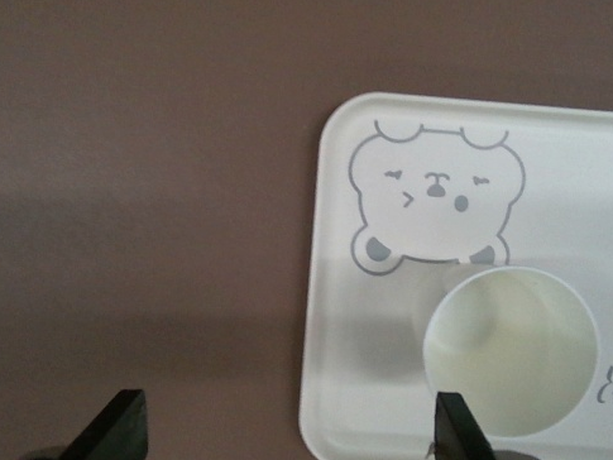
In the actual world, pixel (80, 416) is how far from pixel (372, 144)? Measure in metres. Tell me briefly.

A straight line from pixel (80, 416) to pixel (372, 144) would be 0.242 m long.

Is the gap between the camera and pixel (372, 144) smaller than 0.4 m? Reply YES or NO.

YES

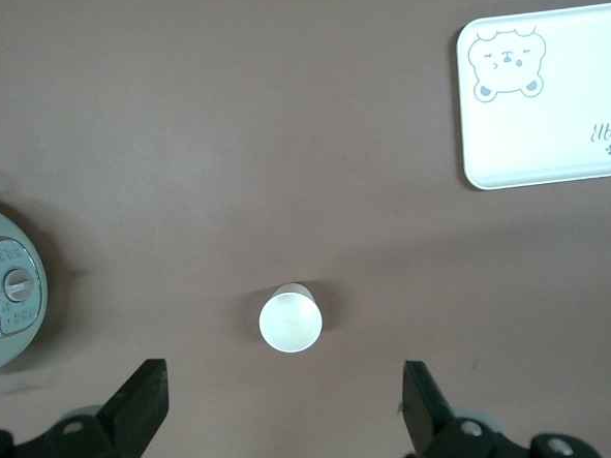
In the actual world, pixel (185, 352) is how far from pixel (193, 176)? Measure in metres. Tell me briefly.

A straight line from pixel (185, 352) to pixel (193, 176) would be 0.256 m long.

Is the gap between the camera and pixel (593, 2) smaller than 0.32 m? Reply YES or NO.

NO

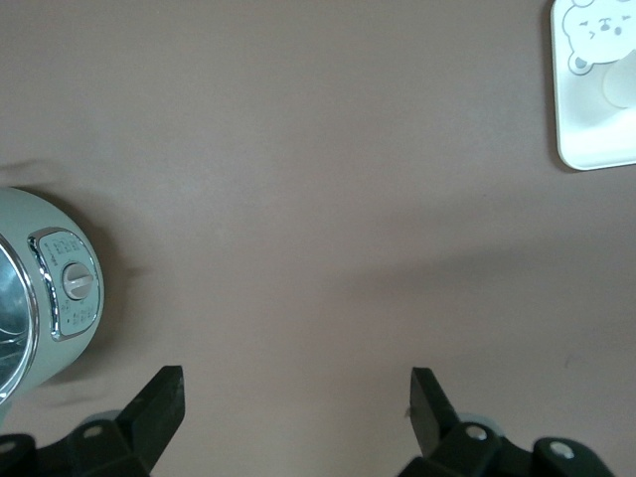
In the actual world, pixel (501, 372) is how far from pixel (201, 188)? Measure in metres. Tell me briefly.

A straight line from pixel (501, 372) to pixel (201, 188) would be 0.468 m long.

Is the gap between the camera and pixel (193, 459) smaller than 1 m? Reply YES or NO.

YES

